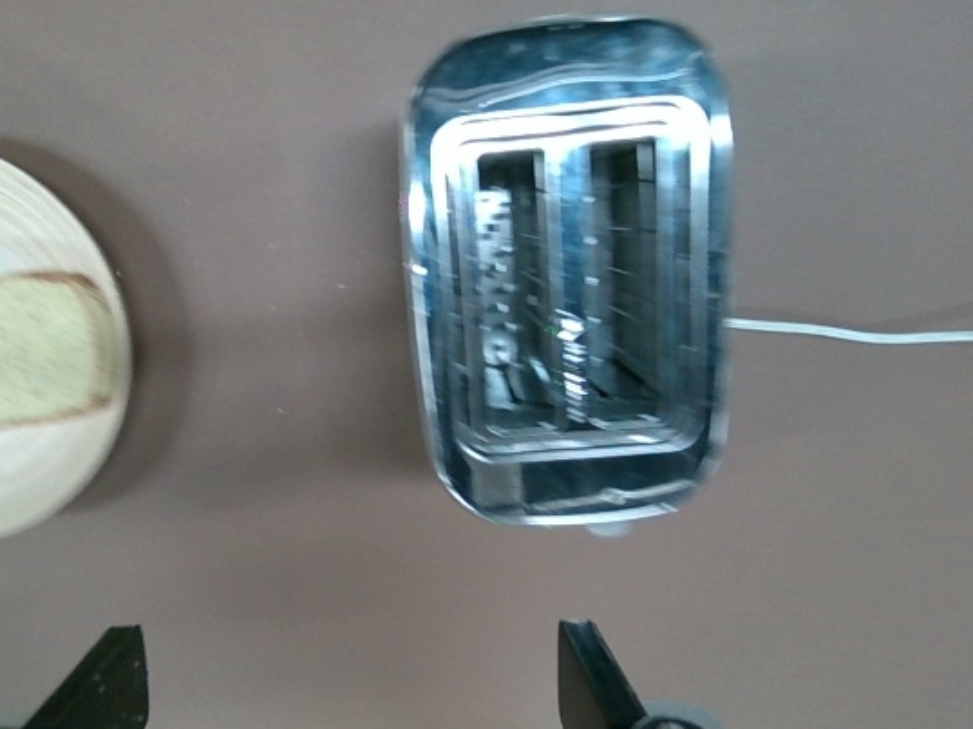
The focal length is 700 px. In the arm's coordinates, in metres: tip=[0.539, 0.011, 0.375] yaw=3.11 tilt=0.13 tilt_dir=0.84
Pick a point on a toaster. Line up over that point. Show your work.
Toaster: pixel (568, 268)
Going straight down, the gripper lands at: (421, 351)
Error right in the image ≈ 0.080 m
Error up in the image ≈ 0.073 m
Image right, in the arm's axes = (cos(yaw), sin(yaw)) = (cos(3.11), sin(3.11)) = (-1.000, 0.032)
Image up, in the arm's axes = (-sin(yaw), cos(yaw)) = (-0.032, -1.000)
Move = error right × image right + error up × image up = 0.080 × (-1.000, 0.032) + 0.073 × (-0.032, -1.000) = (-0.082, -0.070) m
New position = tip + move = (0.539, 0.011) + (-0.082, -0.070) = (0.457, -0.059) m
Distance to move = √((-0.082)² + (-0.070)²) = 0.108 m
Lined up already (within 0.02 m)? 0.108 ≥ 0.02, so no
